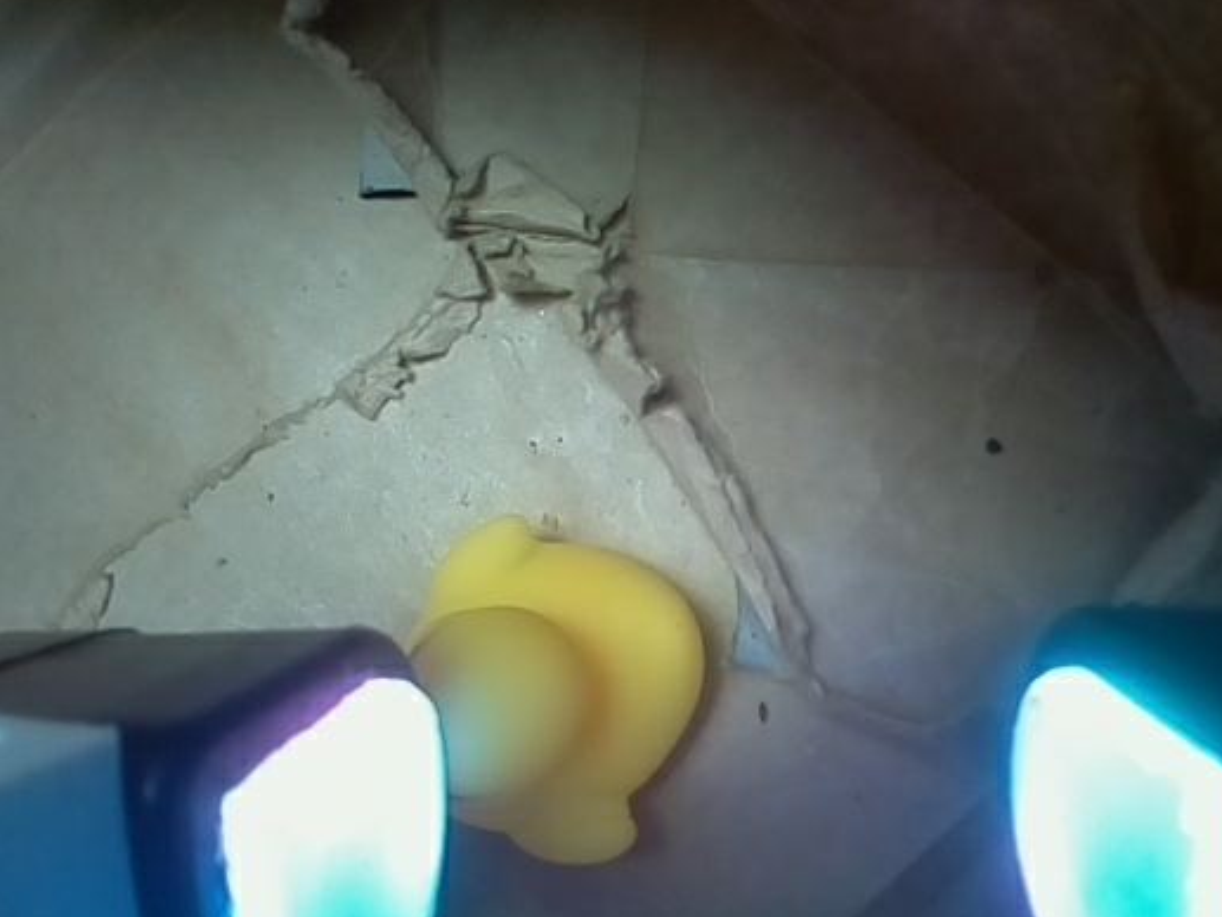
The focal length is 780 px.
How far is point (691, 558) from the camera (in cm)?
9.5
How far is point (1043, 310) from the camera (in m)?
0.10
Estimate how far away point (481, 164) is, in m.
0.11
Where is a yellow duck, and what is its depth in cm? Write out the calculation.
Position in the image: (554, 653)
Opposite edges: (489, 829), (601, 550)
Size in pixels = √((601 − 489)² + (829 − 550)²) = 301 px
Physical size ≈ 3.1 cm
Depth = focal length × physical size ÷ size in pixels = 780 × 3.1 ÷ 301 = 8.0 cm
